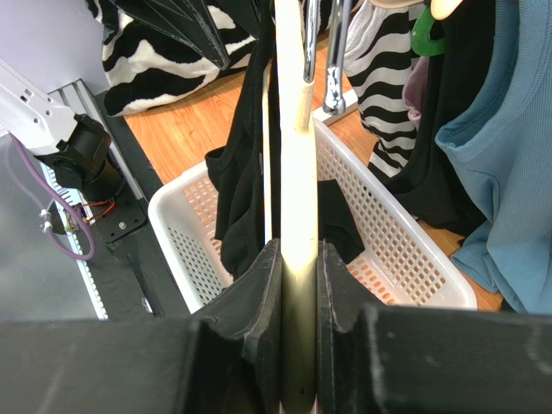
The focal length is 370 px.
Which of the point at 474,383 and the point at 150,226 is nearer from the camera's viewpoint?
the point at 474,383

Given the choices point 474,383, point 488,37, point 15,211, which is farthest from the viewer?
point 15,211

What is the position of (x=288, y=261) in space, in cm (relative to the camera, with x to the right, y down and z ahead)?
(0.4, 1.7, 11.8)

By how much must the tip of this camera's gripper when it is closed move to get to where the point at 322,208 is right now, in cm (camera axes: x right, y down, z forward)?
(5.2, -1.5, 32.5)

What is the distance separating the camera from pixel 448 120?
0.318m

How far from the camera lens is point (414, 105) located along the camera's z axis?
34.0 cm

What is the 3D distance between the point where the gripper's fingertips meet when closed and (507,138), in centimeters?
24.1

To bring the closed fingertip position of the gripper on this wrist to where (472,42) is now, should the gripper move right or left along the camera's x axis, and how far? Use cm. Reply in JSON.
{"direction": "right", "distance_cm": 12.5}

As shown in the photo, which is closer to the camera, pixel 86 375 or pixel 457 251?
pixel 86 375

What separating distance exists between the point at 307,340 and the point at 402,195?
0.358 metres

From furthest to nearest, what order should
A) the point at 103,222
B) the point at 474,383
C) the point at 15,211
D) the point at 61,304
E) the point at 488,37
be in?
the point at 15,211 → the point at 103,222 → the point at 61,304 → the point at 488,37 → the point at 474,383

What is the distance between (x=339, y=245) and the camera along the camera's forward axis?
483 millimetres

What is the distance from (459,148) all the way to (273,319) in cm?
27.5

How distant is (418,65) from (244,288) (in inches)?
11.91

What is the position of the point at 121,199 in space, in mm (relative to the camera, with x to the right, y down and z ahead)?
(-249, -12, 617)

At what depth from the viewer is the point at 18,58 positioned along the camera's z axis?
2.363ft

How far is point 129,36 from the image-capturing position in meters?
0.642

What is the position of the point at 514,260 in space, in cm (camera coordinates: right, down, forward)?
(28.1, 6.2, 41.6)

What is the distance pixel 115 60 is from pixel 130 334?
29.61 inches

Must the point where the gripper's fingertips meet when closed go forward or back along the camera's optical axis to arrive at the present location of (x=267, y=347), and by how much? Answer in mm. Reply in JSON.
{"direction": "back", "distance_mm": 73}

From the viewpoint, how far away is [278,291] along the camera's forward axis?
0.097 m

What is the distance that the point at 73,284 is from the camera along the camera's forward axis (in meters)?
0.562

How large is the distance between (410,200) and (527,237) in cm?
13.3

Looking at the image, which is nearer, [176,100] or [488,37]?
[488,37]

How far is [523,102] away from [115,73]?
0.670 meters

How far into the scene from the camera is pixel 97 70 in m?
0.807

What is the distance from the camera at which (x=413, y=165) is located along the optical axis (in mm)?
385
